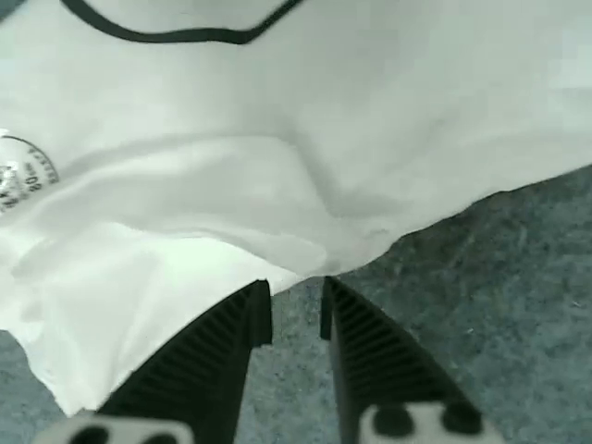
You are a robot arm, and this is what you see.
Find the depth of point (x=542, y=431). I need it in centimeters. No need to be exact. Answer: 23 cm.
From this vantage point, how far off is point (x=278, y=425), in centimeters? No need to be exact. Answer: 22 cm.
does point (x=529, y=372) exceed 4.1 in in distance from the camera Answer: Yes.
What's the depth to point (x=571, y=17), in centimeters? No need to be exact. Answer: 14 cm.
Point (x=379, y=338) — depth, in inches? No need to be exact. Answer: 4 in.
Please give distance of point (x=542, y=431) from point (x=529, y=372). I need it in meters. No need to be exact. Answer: 0.05 m.
